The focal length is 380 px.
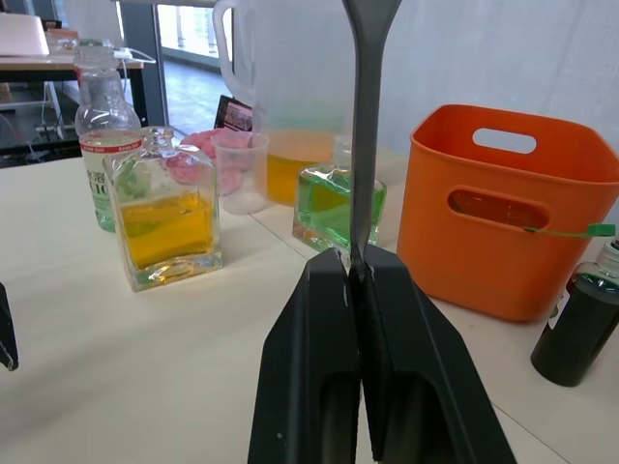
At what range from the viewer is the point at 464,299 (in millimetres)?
357

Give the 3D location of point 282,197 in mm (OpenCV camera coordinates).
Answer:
(-35, -44, 526)

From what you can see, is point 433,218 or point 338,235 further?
point 338,235

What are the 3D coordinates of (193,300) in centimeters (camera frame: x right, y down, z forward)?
(-10.6, 6.6, 35.1)

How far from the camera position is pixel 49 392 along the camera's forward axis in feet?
0.83

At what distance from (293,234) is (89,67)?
0.27 m

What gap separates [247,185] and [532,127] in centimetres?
36.4

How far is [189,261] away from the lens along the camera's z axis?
372 mm

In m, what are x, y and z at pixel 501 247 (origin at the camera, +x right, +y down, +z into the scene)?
(0.163, 0.016, 0.318)

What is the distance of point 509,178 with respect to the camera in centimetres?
29.1

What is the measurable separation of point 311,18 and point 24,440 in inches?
18.13

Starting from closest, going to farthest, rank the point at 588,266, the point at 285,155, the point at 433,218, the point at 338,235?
the point at 588,266 < the point at 433,218 < the point at 338,235 < the point at 285,155

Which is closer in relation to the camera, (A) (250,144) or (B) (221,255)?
(B) (221,255)

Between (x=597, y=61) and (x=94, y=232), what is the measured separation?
754 mm

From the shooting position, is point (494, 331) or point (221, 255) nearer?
point (494, 331)

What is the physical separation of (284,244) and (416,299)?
38.6 centimetres

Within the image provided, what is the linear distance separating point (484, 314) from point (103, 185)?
41.8 centimetres

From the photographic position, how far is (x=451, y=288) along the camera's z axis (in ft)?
1.18

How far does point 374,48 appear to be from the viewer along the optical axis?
7.1cm

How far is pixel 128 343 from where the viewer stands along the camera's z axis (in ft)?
0.98

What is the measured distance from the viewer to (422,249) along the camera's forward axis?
1.172 ft

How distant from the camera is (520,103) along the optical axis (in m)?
0.67

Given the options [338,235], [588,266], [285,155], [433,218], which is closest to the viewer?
[588,266]
